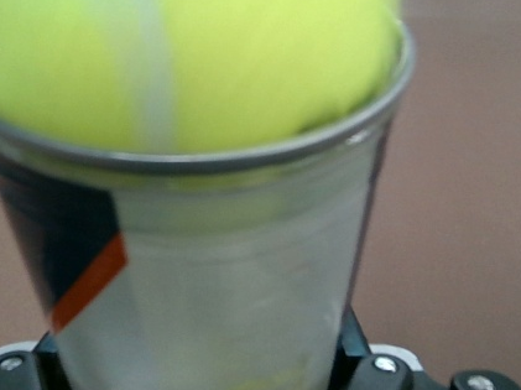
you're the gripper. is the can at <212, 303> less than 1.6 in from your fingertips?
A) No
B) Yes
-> A) No
